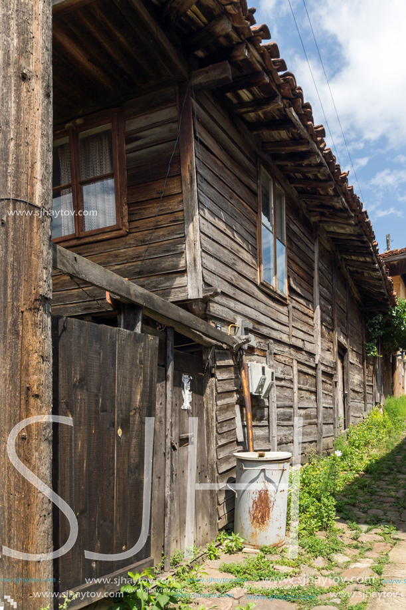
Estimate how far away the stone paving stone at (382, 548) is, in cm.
470.7
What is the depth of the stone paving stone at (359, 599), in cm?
361.7
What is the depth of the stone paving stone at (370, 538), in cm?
501.6
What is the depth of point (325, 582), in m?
3.912
